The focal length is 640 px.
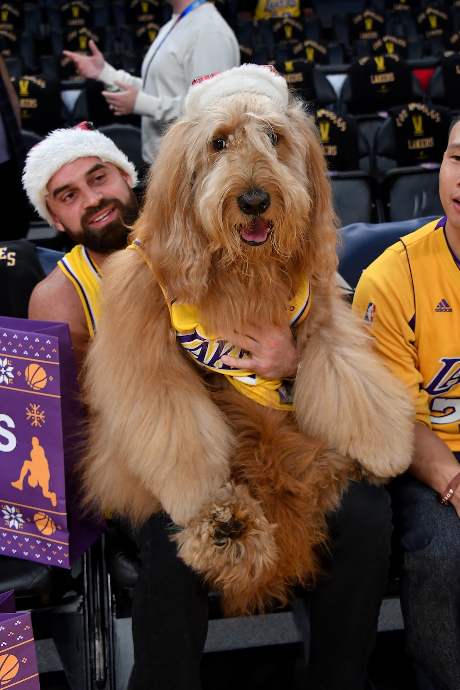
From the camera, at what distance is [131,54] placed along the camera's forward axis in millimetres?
7203

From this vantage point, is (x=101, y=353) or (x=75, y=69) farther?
(x=75, y=69)

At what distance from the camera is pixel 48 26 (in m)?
9.30

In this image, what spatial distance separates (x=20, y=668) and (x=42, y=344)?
2.42ft

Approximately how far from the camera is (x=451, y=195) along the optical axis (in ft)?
5.82

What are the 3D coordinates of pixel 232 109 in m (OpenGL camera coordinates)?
(0.01, 0.52, -1.41)

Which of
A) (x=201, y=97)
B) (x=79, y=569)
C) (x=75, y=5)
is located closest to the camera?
(x=201, y=97)

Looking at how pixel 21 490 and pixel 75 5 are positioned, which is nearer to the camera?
pixel 21 490

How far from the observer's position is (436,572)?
1.60 metres

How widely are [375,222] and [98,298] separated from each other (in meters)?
2.17

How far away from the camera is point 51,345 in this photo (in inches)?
62.6

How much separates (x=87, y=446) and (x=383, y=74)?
4.94 meters

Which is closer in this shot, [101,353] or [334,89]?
[101,353]

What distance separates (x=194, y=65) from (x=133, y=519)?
2078 millimetres

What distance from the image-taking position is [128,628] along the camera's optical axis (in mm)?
2240

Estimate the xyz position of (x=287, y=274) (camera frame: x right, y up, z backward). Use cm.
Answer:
(14, 18, -158)

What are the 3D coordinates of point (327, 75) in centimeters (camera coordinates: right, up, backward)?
(97, 270, -636)

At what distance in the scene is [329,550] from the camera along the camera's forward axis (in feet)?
5.25

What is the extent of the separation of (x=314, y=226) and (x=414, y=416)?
0.57 m

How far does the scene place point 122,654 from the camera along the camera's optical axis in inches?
82.5

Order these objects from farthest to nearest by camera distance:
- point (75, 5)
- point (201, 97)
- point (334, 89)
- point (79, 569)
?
point (75, 5) → point (334, 89) → point (79, 569) → point (201, 97)

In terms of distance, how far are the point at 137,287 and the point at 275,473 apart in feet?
1.90

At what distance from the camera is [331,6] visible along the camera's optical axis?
34.4 ft
